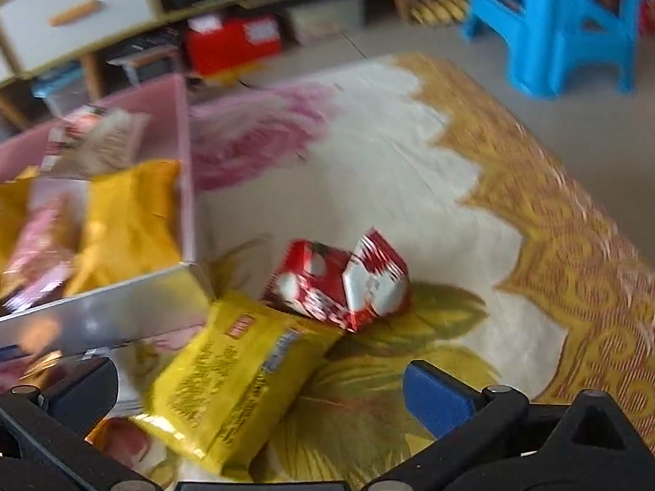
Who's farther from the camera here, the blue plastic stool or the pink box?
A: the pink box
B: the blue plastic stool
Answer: B
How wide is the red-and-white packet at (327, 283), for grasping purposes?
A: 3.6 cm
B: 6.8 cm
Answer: A
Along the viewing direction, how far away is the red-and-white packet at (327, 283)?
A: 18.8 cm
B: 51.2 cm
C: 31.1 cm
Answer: A
